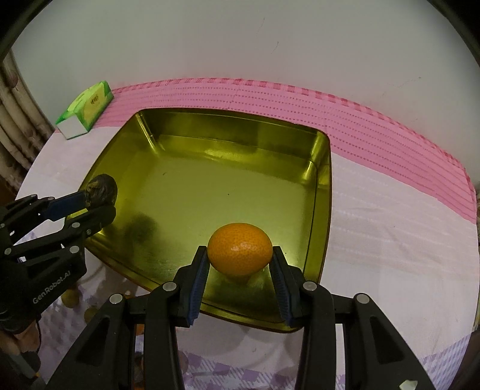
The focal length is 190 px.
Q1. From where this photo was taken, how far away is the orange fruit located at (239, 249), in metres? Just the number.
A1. 0.102

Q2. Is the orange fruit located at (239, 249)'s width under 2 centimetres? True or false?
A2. False

